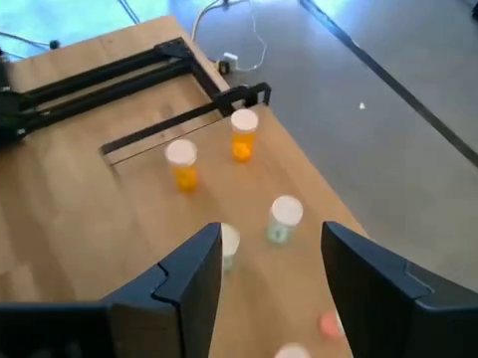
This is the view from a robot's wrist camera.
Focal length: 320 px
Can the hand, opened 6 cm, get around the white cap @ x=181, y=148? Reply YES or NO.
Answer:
YES
